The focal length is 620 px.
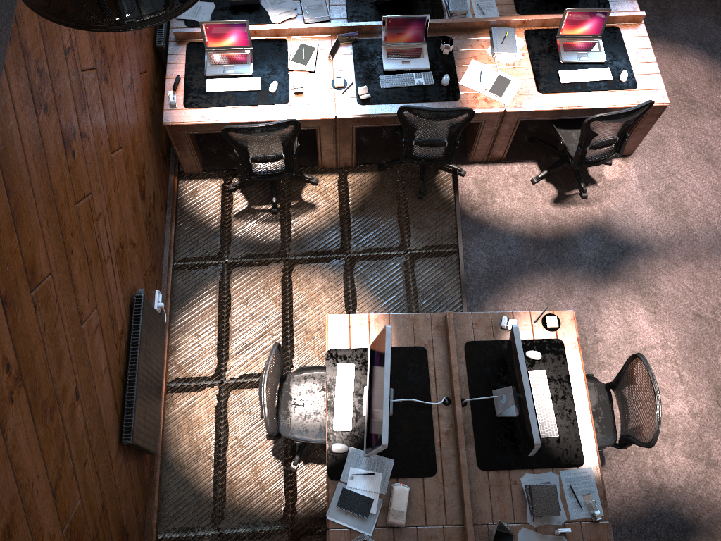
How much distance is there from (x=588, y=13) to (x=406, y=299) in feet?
9.20

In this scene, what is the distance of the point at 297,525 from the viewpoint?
14.7 feet

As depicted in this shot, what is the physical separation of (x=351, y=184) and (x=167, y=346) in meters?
2.10

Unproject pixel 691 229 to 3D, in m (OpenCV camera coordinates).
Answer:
(2.91, -0.36, 5.49)

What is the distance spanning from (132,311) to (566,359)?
2.98 meters

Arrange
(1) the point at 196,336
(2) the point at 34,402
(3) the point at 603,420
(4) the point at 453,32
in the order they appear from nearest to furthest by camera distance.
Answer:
(2) the point at 34,402 → (3) the point at 603,420 → (1) the point at 196,336 → (4) the point at 453,32

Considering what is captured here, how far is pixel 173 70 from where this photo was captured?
5134 millimetres

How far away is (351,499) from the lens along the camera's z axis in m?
3.82

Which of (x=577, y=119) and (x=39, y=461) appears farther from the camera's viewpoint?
(x=577, y=119)

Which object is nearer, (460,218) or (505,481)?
(505,481)

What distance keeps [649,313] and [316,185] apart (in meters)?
3.03

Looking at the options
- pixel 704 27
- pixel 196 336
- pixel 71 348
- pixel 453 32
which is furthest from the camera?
pixel 704 27

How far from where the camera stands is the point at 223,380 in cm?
488

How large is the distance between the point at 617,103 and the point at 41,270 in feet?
14.5

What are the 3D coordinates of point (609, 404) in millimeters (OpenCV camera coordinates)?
(1759, 948, 4413)

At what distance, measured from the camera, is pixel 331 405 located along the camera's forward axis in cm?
406

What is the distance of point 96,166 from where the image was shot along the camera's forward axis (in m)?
3.75

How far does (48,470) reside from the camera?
295 centimetres

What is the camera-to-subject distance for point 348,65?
5196 mm

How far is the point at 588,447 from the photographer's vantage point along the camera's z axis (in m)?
4.00

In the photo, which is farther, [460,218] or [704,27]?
[704,27]

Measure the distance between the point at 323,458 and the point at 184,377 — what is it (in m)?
1.25

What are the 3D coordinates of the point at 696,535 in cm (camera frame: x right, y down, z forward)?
(241, 191, 449)
